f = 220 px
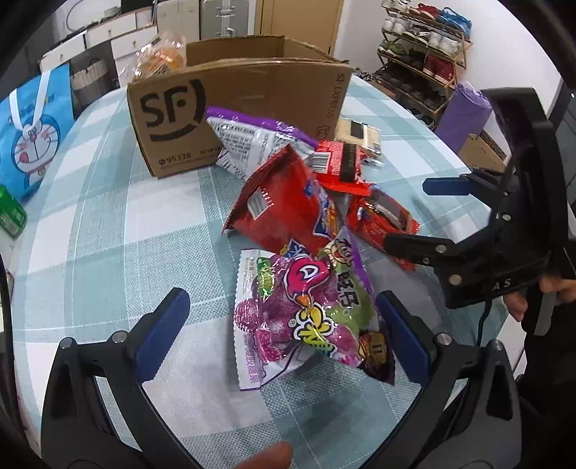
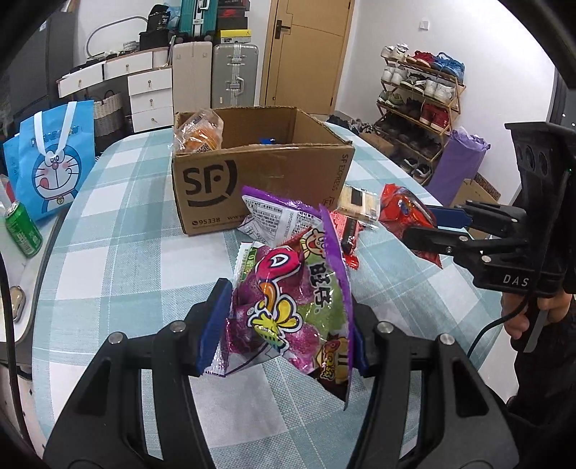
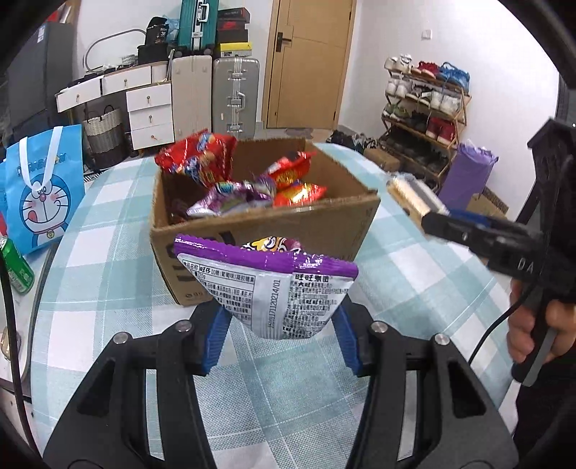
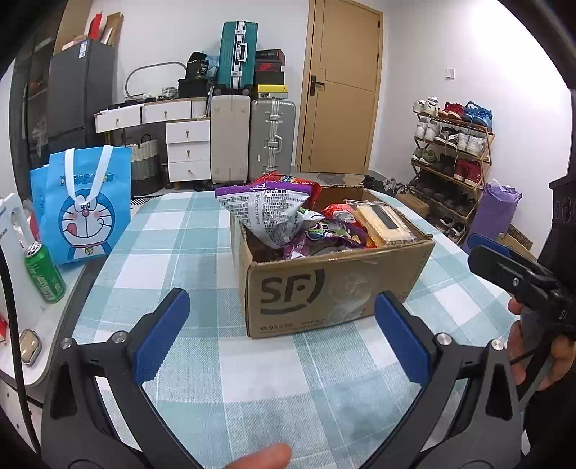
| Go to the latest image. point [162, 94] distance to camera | 1579 millimeters |
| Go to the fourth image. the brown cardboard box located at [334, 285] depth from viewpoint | 191 millimeters |
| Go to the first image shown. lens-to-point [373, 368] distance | 88 millimeters |
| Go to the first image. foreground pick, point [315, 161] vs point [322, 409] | Point [322, 409] |
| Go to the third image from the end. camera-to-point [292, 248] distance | 116 millimeters |
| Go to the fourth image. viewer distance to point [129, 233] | 362 millimeters |
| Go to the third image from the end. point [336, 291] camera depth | 93 millimeters |
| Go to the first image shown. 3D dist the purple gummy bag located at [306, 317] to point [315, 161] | 131 millimeters |
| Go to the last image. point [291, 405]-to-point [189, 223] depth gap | 265 millimeters |
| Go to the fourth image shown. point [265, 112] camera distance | 1637 millimeters |
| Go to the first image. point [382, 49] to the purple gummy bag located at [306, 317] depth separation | 1213 millimeters |
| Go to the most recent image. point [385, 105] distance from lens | 2465 millimeters |
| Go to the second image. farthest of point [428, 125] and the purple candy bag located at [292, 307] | Point [428, 125] |
